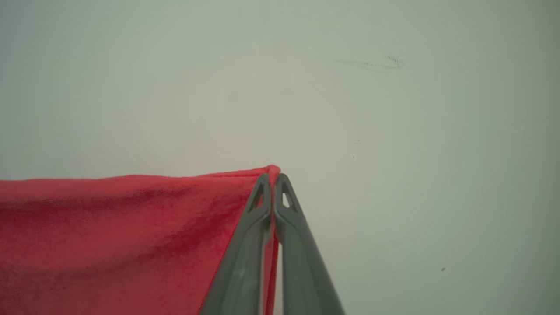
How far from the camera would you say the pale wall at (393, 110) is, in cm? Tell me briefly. The pale wall at (393, 110) is at a depth of 27.1 cm.
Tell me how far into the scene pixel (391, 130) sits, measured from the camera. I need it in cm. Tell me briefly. The range from the camera to pixel (391, 130) is 27.2 cm.
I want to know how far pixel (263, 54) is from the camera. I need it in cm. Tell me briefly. In camera coordinates, pixel (263, 54) has a depth of 28.7 cm.
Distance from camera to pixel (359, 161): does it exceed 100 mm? yes
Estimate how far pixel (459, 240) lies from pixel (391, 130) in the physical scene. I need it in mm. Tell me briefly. Going straight from pixel (391, 130) to pixel (459, 240) covers 182 mm.
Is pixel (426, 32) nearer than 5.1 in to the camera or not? no
